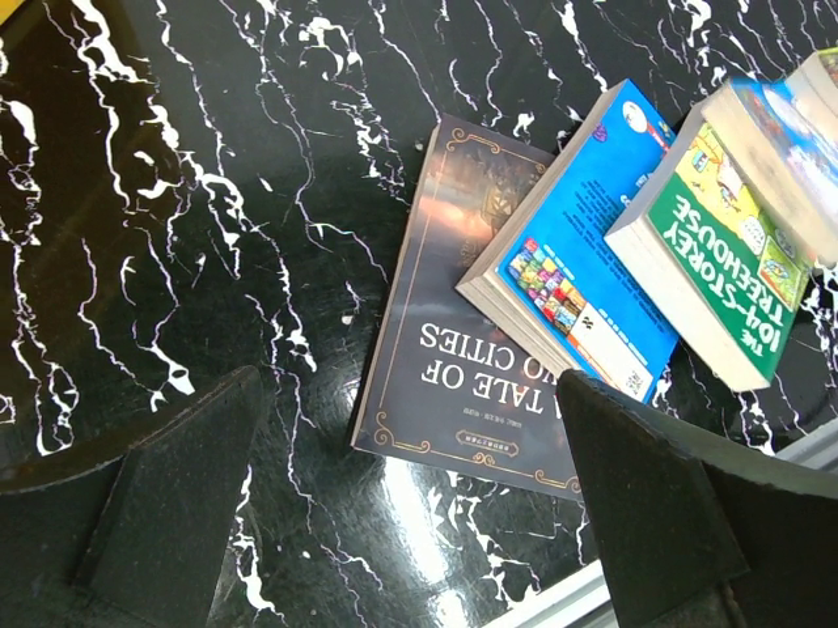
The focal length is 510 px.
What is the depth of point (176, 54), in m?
0.308
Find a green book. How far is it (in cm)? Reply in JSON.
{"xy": [697, 241], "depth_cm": 29.5}
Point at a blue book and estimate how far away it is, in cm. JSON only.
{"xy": [547, 280], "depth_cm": 27.7}
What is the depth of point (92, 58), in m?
0.295
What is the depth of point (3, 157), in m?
0.275
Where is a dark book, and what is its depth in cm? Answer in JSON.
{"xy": [455, 399], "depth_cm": 28.9}
